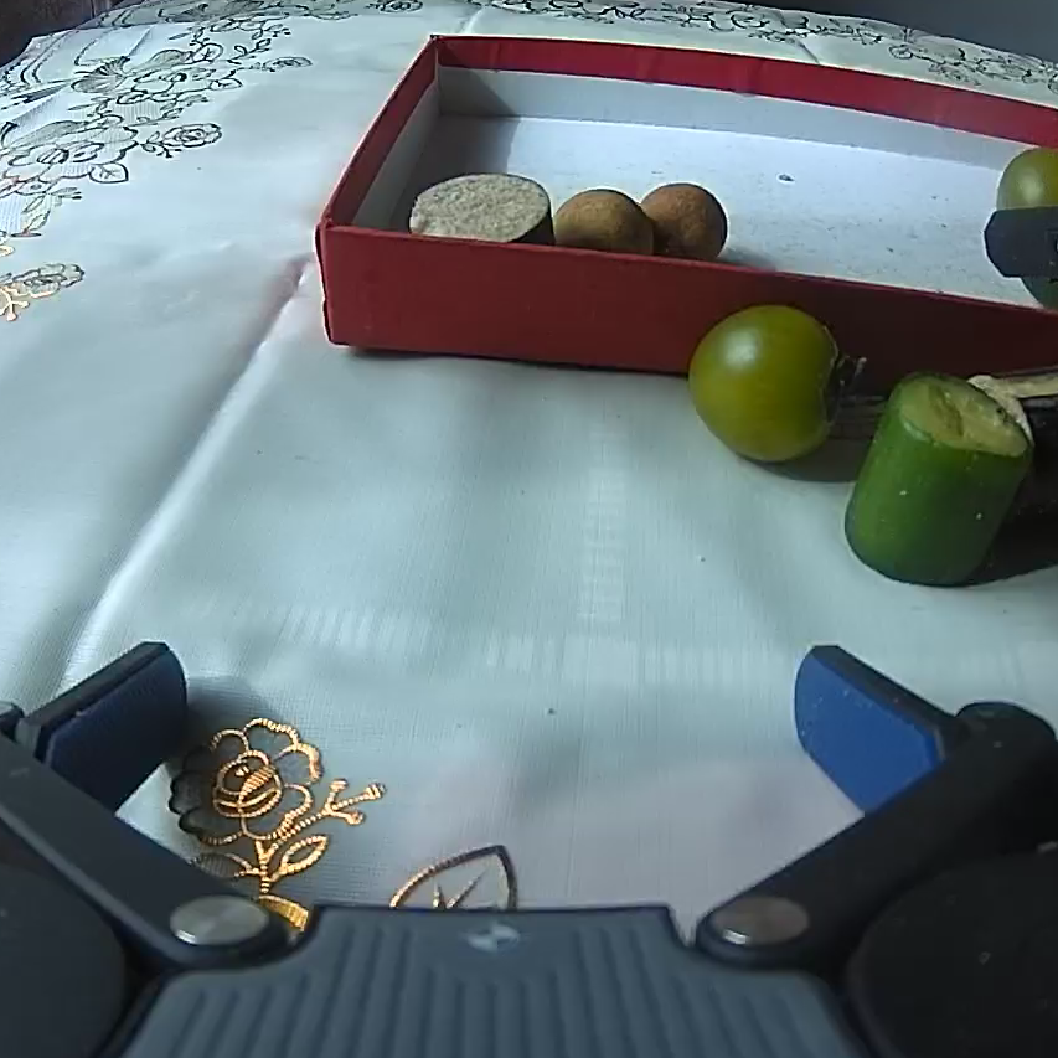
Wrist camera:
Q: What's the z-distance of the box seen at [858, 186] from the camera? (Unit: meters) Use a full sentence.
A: Measured from the camera, the box seen at [858, 186] is 0.327 meters away.
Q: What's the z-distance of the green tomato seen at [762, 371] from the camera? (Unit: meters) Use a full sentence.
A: Measured from the camera, the green tomato seen at [762, 371] is 0.188 meters away.
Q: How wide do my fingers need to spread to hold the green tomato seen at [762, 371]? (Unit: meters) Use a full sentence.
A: The green tomato seen at [762, 371] is approximately 0.031 meters in width.
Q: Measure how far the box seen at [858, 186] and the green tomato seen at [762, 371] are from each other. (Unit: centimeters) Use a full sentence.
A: The box seen at [858, 186] and the green tomato seen at [762, 371] sit about 18.2 centimeters from each other.
